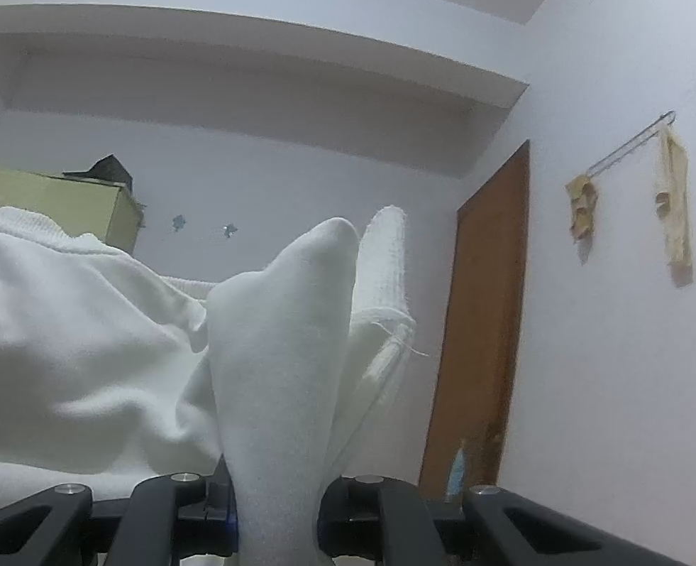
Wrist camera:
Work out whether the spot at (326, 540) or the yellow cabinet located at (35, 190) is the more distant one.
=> The yellow cabinet located at (35, 190)
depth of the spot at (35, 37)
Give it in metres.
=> 2.25 m
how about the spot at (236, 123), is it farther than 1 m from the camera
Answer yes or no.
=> Yes
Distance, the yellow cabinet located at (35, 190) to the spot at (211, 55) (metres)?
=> 1.14 m
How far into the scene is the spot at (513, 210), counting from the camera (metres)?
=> 2.21 m
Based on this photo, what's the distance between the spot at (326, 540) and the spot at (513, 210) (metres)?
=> 2.27 m
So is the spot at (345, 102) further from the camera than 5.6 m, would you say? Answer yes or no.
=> No
